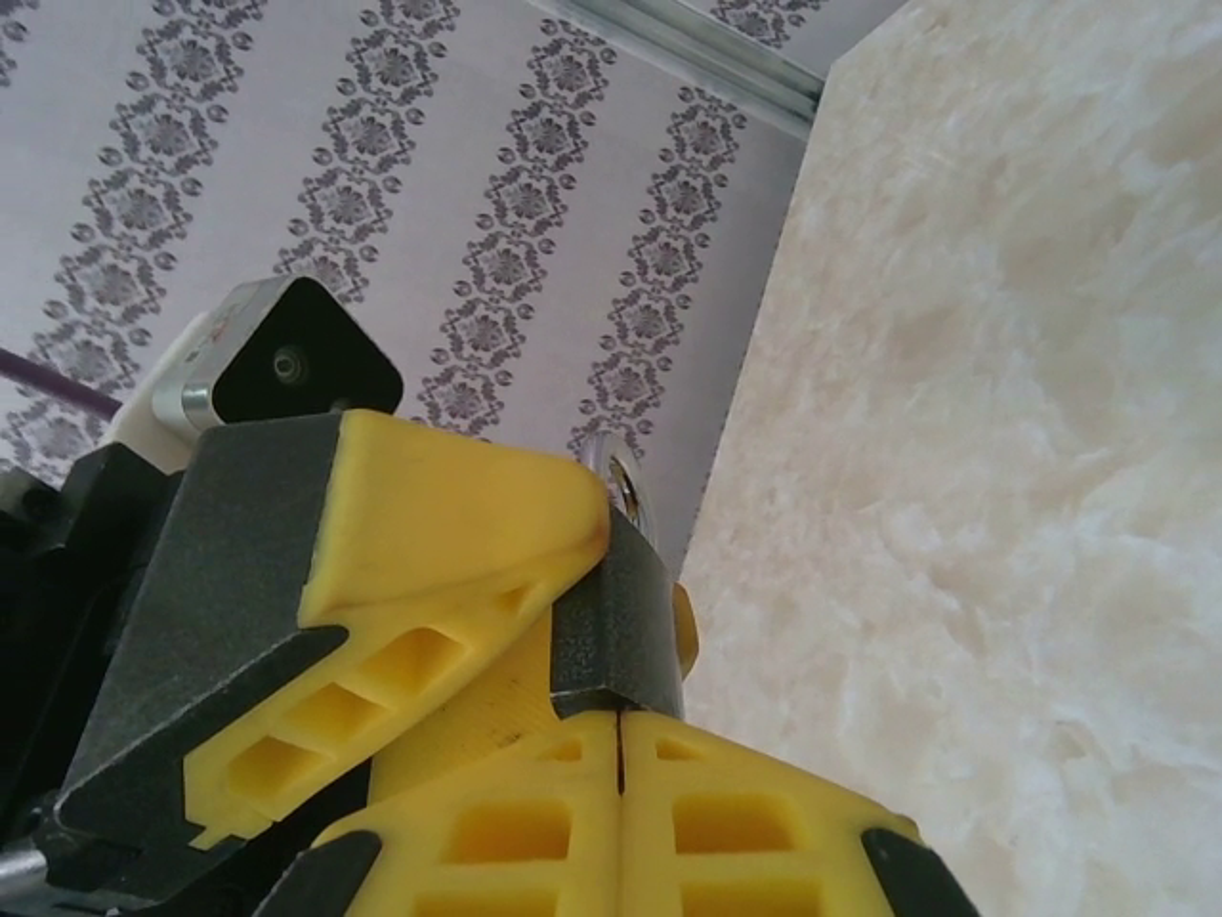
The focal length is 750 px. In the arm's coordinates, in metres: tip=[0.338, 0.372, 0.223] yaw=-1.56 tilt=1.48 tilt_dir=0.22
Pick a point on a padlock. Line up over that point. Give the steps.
Padlock: at (617, 621)
Where the gripper would land: (616, 750)
Gap right in the picture ≈ 0.010 m
Gap up in the picture ≈ 0.011 m
Picture right, in the arm's axes = (cos(yaw), sin(yaw)) = (cos(-1.56), sin(-1.56)) = (0.011, -1.000)
Picture up, in the arm's axes = (-sin(yaw), cos(yaw)) = (1.000, 0.011)
Move = gap right × picture right + gap up × picture up = 0.010 × (0.011, -1.000) + 0.011 × (1.000, 0.011) = (0.011, -0.010) m
New position = tip + move = (0.338, 0.372) + (0.011, -0.010) = (0.349, 0.362) m
Length of the move = √(0.011² + (-0.010)²) = 0.015 m
Lined up already (within 0.02 m)? 0.015 < 0.02, so yes
